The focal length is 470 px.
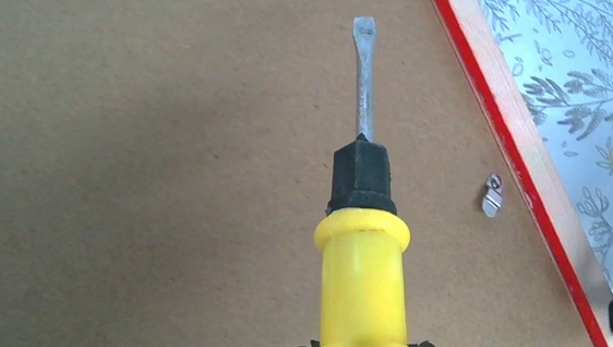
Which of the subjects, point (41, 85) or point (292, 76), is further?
point (292, 76)

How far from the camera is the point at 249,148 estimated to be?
0.17m

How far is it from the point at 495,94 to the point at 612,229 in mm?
100

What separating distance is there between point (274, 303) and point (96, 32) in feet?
0.36

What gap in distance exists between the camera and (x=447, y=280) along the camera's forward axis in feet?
0.60

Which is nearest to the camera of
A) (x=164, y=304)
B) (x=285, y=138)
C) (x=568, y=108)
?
(x=164, y=304)

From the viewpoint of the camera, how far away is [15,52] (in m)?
0.16

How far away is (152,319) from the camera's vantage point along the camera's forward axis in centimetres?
15.1

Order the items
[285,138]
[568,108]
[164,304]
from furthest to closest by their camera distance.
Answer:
[568,108], [285,138], [164,304]

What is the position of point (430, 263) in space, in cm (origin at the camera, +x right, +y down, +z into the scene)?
(4.9, 3.6, 18.2)

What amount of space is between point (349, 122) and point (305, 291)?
0.07m

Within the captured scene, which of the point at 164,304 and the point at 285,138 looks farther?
the point at 285,138

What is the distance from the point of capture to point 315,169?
17.6 centimetres

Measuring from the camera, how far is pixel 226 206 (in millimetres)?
164

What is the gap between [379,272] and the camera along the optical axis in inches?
3.31

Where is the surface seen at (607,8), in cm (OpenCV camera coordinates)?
(17.4, -9.6, 26.1)

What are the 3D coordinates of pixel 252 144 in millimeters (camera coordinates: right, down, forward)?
(-19, -10, 172)

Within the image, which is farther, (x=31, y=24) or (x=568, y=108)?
(x=568, y=108)

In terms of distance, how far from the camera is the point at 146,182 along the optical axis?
0.522ft

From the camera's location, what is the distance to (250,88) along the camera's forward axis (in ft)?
0.58

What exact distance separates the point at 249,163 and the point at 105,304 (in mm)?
64

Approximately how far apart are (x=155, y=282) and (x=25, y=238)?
4.0 cm
